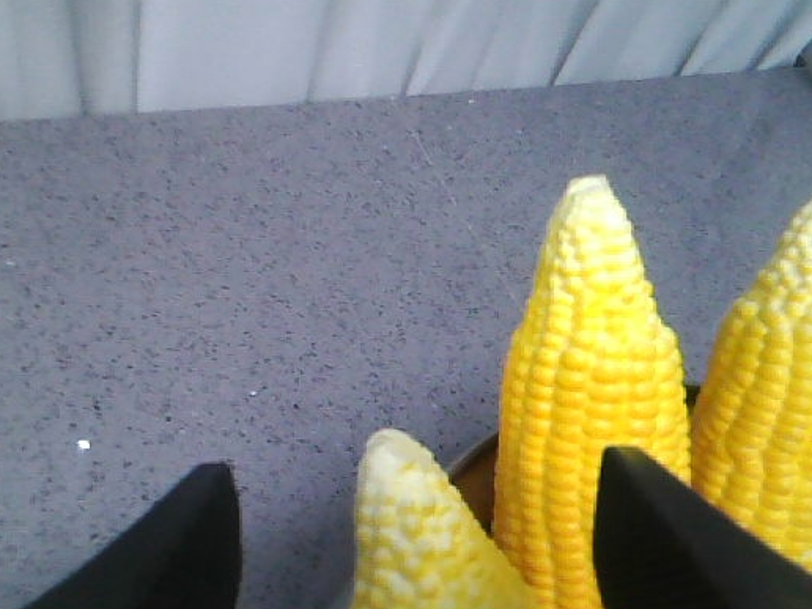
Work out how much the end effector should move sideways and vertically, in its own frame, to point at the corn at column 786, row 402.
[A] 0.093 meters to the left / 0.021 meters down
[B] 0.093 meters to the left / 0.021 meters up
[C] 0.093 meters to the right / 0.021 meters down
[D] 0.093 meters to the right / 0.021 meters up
[C] 0.093 meters to the right / 0.021 meters down
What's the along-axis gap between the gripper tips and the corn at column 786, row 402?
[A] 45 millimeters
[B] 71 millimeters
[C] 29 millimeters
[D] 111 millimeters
[B] 71 millimeters
